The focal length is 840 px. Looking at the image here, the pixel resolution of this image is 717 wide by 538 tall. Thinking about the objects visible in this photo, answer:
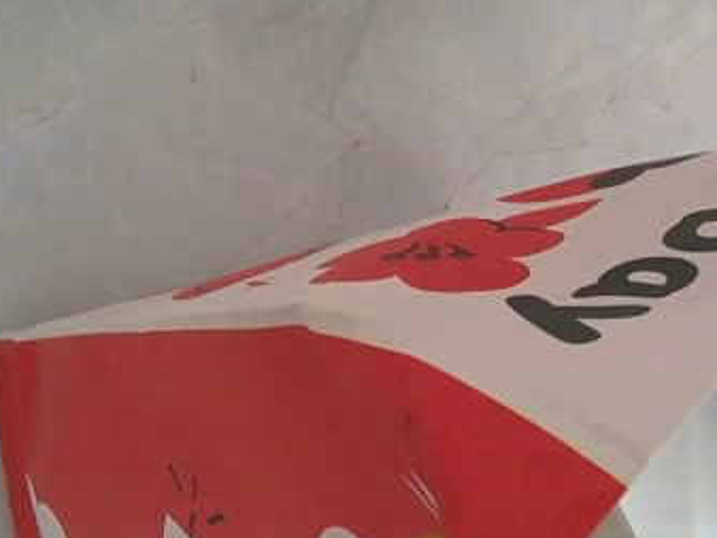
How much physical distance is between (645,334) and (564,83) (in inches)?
15.26

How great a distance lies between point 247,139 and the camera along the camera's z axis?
344 mm

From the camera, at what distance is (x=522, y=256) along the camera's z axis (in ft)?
0.37

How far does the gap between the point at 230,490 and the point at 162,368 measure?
25 millimetres

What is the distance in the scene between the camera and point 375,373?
0.10 meters

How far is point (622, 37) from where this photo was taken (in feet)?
1.54

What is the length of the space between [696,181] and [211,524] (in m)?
0.10

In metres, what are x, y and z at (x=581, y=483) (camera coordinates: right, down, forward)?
(0.017, 0.017, 0.063)

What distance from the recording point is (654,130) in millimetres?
481

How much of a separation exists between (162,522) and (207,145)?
0.19 m

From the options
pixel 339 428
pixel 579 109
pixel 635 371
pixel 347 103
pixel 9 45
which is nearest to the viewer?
pixel 635 371

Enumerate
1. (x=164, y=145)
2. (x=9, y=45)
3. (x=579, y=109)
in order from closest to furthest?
(x=9, y=45), (x=164, y=145), (x=579, y=109)

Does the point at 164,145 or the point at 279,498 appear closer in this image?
the point at 279,498

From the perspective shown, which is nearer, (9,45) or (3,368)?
(3,368)

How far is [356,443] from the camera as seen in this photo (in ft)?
0.36

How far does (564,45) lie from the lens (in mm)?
444

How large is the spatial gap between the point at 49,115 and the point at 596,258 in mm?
249

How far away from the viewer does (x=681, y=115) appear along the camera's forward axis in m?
0.50

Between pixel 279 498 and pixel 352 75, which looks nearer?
pixel 279 498

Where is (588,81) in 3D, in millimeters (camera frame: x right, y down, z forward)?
(127, -104, 452)

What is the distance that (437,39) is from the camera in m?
0.40

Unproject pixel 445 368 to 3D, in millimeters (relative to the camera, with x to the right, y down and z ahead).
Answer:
(9, 10, 82)

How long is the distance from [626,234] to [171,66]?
10.00 inches
